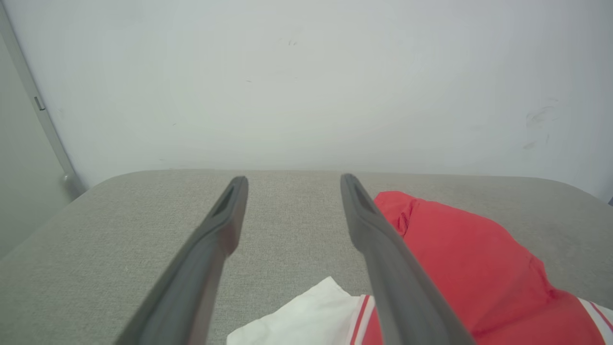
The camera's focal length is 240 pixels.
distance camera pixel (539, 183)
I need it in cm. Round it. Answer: about 53 cm
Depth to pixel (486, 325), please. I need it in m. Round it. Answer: about 0.19 m
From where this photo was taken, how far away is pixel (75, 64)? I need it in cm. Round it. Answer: about 55 cm
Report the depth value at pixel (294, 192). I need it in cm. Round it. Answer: about 43 cm
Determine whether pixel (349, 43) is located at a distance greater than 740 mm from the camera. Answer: no
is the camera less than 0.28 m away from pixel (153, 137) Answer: no
